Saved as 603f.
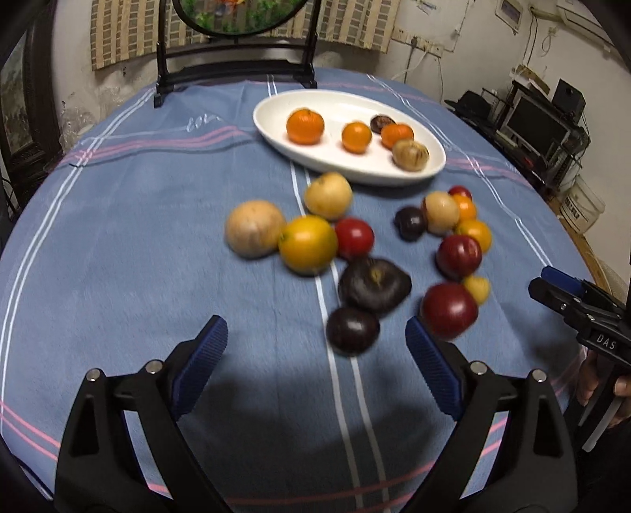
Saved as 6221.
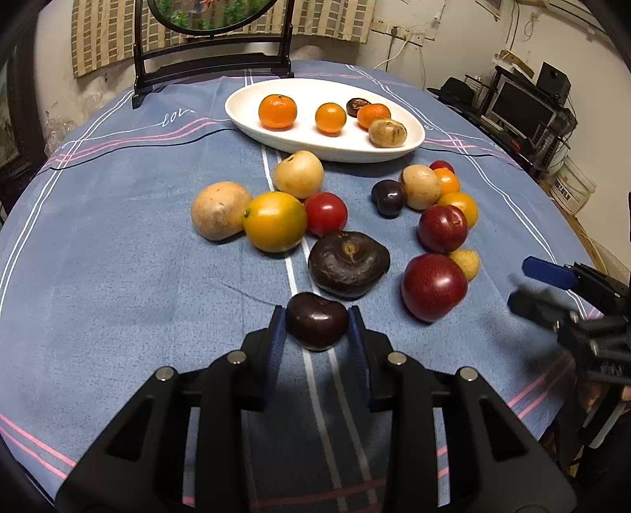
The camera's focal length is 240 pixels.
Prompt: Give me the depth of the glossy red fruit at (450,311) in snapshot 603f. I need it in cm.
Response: 12.9

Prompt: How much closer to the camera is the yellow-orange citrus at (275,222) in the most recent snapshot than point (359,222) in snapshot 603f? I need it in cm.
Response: 3.6

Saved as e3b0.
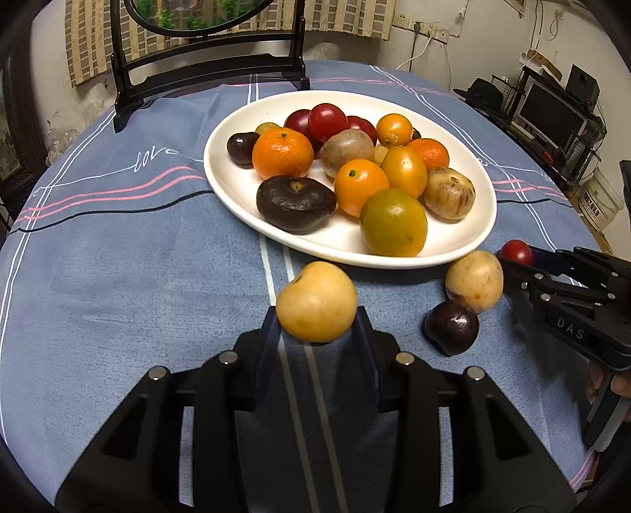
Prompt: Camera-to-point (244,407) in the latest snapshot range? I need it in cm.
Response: 6.2

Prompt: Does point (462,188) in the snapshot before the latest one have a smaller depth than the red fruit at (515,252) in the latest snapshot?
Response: no

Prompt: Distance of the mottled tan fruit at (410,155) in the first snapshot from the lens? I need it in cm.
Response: 24.7

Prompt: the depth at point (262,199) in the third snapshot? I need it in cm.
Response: 13.7

